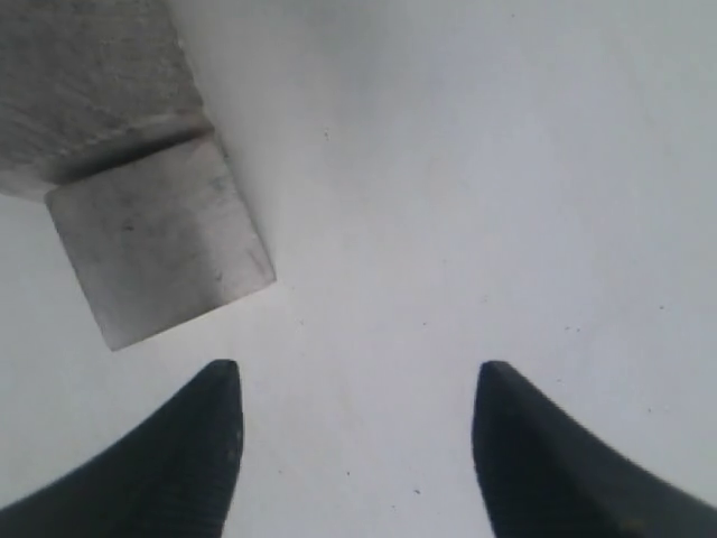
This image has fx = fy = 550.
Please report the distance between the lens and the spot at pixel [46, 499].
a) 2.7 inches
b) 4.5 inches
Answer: a)
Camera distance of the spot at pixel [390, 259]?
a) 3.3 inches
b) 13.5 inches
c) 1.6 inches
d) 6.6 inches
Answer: d)
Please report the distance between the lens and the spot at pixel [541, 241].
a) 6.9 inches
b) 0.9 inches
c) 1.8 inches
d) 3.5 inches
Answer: a)
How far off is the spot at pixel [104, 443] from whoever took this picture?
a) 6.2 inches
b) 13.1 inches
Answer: a)
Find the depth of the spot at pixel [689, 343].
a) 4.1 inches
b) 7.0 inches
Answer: b)
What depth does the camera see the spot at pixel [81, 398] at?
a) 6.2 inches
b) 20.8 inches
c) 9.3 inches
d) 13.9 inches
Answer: a)
